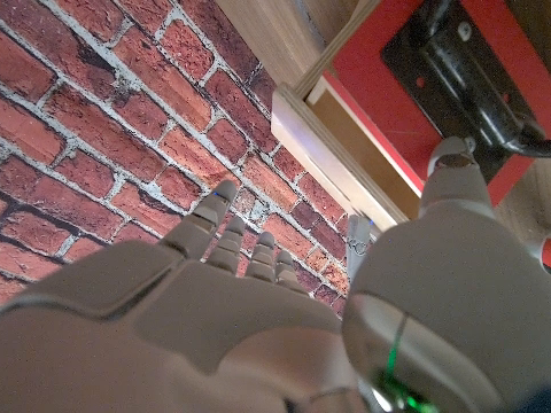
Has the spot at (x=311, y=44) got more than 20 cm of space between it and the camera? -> yes
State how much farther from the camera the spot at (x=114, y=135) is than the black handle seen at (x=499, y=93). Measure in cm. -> Depth difference is 38.7 cm.
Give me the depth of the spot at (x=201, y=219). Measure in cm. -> Somewhere near 10.3 cm.
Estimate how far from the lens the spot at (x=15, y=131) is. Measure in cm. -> It's 45.7 cm away.
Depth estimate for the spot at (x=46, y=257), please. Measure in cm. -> Roughly 53.2 cm.
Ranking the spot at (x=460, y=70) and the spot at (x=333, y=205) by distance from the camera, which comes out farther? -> The spot at (x=333, y=205) is farther.
